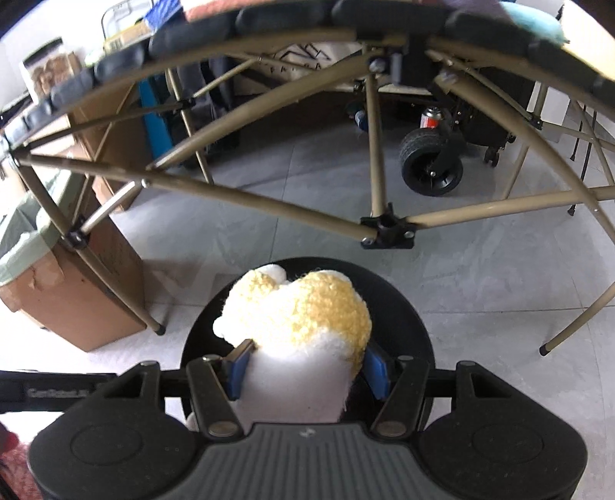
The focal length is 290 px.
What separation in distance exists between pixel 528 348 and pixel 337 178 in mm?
653

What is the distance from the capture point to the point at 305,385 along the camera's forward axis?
0.343 ft

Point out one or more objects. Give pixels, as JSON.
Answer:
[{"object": "black bar", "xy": [58, 392]}]

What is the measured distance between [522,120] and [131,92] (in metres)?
0.56

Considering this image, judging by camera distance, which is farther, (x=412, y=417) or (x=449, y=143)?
(x=449, y=143)

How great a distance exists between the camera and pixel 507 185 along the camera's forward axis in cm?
59.2

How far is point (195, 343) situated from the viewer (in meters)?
0.24

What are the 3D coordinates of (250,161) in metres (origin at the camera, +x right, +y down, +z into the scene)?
(-0.191, -0.375, 0.862)

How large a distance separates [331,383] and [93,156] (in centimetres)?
89.6

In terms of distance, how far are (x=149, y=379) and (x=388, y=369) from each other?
3.13 inches

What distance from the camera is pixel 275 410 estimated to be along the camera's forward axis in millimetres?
98

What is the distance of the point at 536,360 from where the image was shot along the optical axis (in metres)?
0.44

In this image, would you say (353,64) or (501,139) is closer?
(353,64)

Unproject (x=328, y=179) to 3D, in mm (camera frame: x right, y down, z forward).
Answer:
(53, -276, 772)

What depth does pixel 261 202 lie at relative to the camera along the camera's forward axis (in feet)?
0.72

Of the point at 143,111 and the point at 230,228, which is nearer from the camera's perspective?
the point at 143,111

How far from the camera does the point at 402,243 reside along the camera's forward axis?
24.2 centimetres

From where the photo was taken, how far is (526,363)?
1.434 ft
